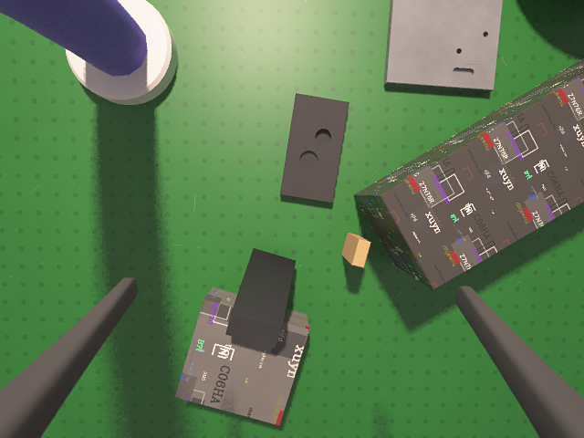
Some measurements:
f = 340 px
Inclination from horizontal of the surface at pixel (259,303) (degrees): 55
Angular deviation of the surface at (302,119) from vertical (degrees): 90
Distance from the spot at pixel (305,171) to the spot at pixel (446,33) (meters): 0.18
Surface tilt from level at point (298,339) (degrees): 0
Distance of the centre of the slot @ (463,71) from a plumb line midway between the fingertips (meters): 0.21
